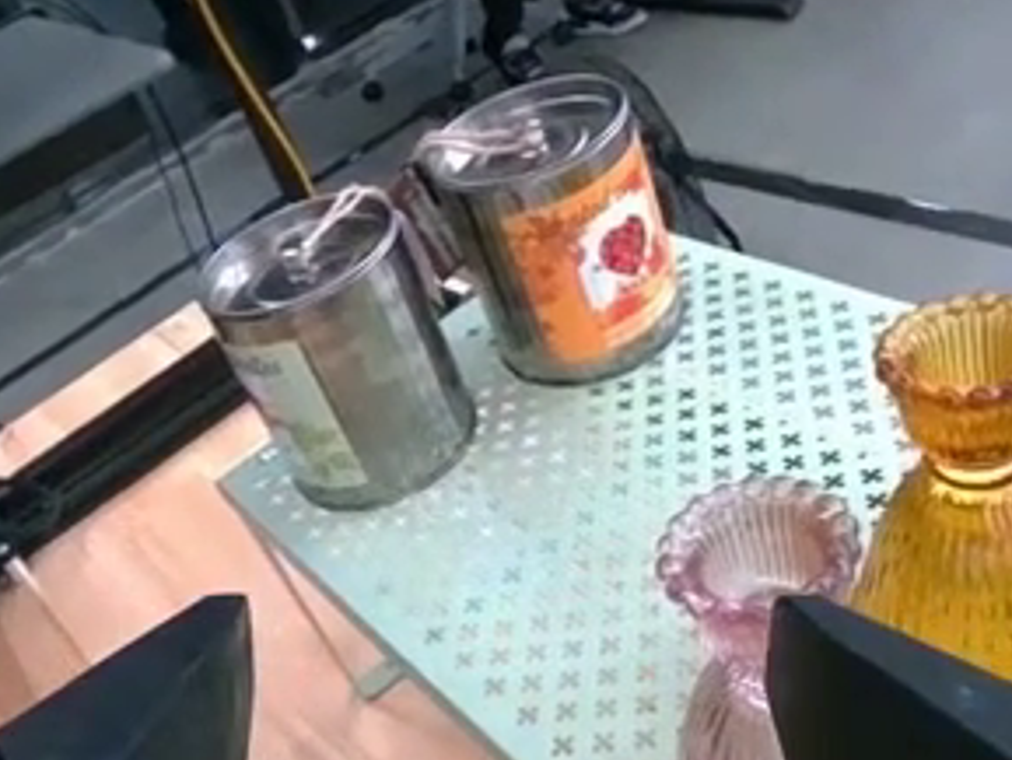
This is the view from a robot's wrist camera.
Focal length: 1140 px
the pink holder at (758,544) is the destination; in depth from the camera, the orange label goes closer
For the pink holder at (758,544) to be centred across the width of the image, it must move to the left.
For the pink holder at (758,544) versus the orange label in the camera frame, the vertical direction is down.
